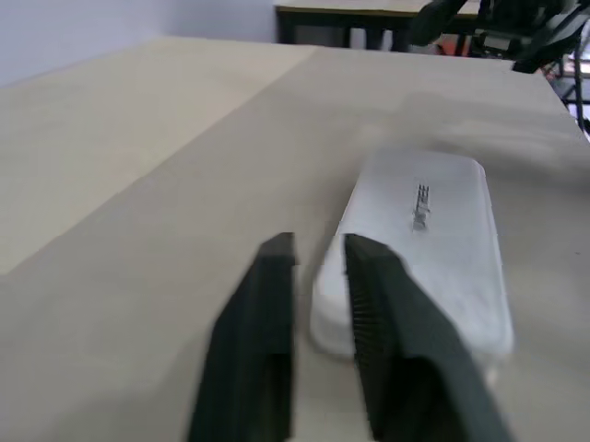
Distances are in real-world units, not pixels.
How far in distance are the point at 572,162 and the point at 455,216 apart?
18.6 centimetres

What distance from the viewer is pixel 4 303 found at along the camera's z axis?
0.203 m

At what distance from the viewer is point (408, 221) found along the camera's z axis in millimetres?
206

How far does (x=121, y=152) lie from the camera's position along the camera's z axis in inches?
14.26

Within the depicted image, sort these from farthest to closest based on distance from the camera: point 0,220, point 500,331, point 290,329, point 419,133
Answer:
point 419,133
point 0,220
point 500,331
point 290,329

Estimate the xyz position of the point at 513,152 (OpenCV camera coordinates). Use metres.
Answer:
(0.200, -0.064, 0.329)

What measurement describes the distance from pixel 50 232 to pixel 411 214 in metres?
0.247

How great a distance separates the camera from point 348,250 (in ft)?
0.286

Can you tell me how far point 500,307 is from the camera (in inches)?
6.12

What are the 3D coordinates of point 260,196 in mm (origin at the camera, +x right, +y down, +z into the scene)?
(-27, -20, 280)

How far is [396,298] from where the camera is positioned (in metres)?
0.068

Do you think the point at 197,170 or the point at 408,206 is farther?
the point at 197,170

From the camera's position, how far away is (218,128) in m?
0.402

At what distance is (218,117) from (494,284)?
354 millimetres

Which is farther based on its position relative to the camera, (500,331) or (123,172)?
(123,172)

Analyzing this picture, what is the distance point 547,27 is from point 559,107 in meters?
0.236

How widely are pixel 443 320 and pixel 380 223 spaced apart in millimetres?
142

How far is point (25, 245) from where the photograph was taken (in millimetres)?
246

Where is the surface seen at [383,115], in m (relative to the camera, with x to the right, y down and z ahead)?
(0.101, -0.122, 0.414)

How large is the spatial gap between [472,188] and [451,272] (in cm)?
8.9

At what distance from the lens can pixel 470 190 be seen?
0.234m

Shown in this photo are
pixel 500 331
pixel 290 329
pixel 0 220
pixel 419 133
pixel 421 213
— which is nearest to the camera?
pixel 290 329
